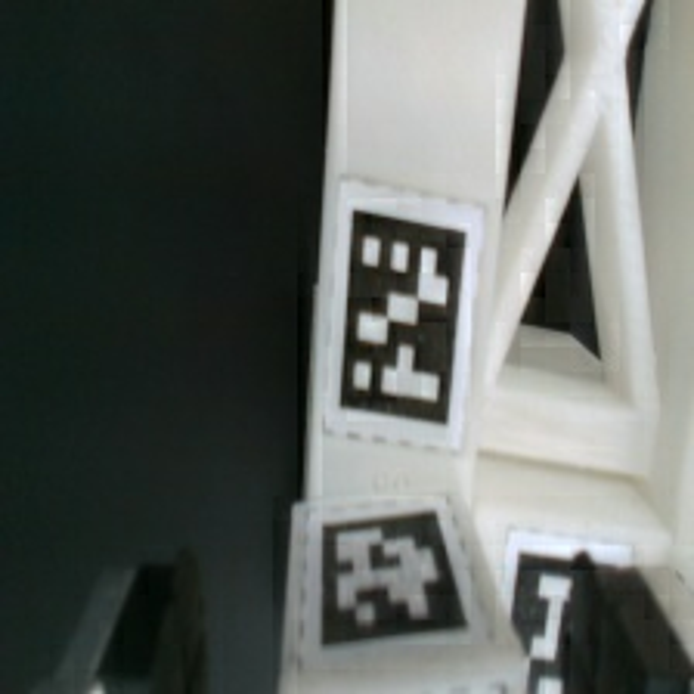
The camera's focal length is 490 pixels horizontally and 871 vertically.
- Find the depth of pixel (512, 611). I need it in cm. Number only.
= 9.4
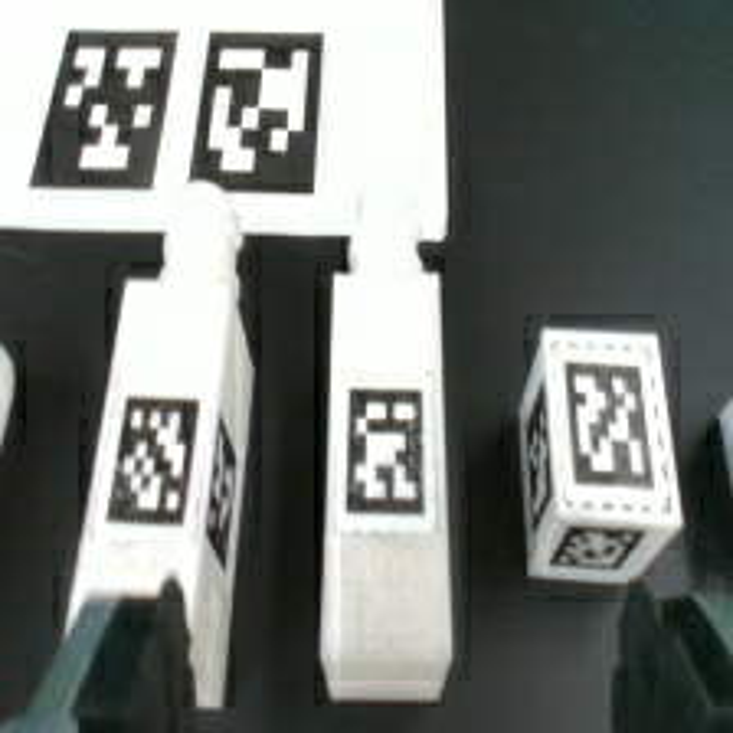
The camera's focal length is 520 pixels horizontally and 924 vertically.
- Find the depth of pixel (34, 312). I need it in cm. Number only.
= 18.3
